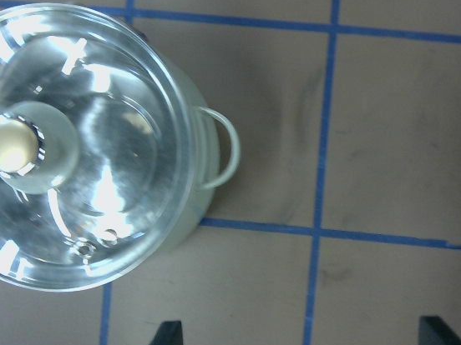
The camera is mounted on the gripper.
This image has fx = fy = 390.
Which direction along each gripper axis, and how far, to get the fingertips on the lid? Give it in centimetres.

left 16.7 cm; up 7.3 cm; forward 19.4 cm

